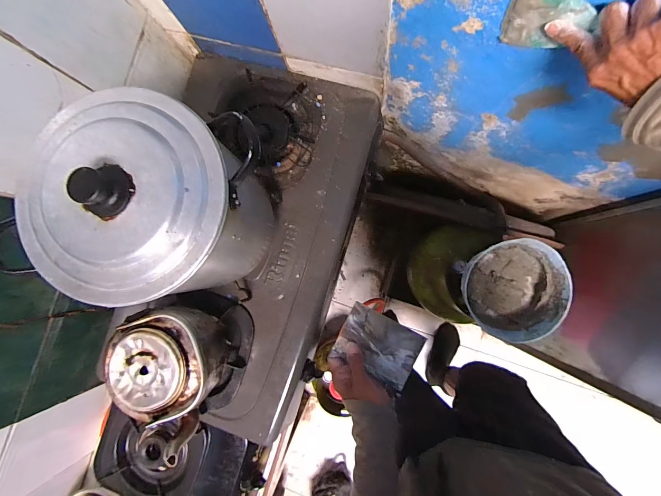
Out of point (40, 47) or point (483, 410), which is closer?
point (40, 47)

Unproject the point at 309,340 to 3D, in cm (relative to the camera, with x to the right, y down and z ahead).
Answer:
(-4.3, 18.6, 63.9)

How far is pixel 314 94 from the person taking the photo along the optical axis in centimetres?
62.7

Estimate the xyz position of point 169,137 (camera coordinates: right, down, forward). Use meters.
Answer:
(-0.174, -0.119, 0.343)

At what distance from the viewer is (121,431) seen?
70.2 cm

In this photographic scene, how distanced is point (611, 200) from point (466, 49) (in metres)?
0.59

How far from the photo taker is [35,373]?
609 mm

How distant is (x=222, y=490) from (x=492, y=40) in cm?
96.4

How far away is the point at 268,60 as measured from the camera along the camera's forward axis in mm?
631

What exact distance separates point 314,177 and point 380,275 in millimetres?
781

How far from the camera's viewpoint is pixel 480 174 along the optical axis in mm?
897

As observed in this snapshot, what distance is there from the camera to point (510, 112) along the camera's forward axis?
579 millimetres

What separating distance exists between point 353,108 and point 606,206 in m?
0.71

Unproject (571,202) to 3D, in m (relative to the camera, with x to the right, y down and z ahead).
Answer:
(0.652, -0.124, 0.860)

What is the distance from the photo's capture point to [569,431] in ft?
4.60

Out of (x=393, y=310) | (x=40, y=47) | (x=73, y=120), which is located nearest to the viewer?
(x=73, y=120)

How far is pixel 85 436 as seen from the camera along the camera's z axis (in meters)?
0.80

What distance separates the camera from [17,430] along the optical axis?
2.011ft

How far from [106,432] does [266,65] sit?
879 mm

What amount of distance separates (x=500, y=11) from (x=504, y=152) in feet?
1.26

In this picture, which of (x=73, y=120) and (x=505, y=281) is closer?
(x=73, y=120)

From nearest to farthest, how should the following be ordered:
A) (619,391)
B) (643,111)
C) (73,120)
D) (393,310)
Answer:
1. (643,111)
2. (73,120)
3. (619,391)
4. (393,310)

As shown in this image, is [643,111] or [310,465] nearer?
[643,111]
